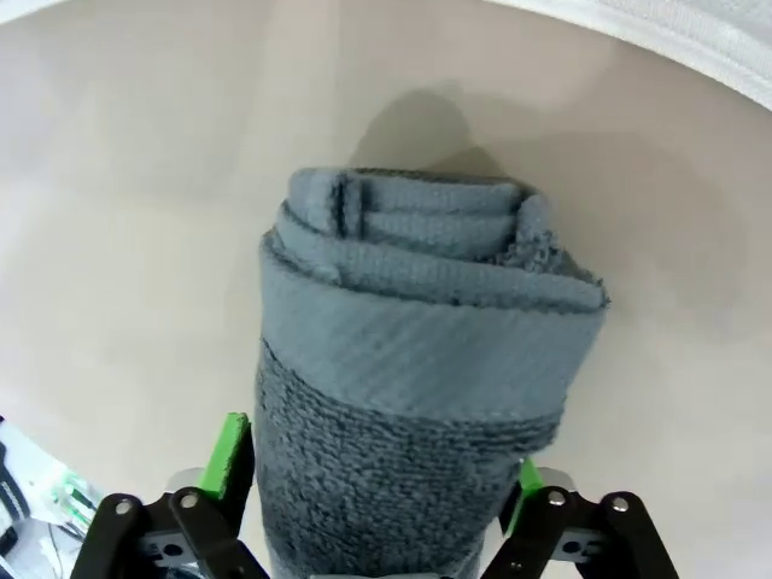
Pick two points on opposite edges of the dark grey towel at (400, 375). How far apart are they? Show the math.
True span ≈ 6.8 cm
Opposite edges: (257, 371), (572, 381)
Apparent span = √((572 − 257)² + (381 − 371)²) = 315 px
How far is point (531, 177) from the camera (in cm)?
12.2
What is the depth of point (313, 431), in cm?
8.4
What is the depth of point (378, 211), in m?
0.079
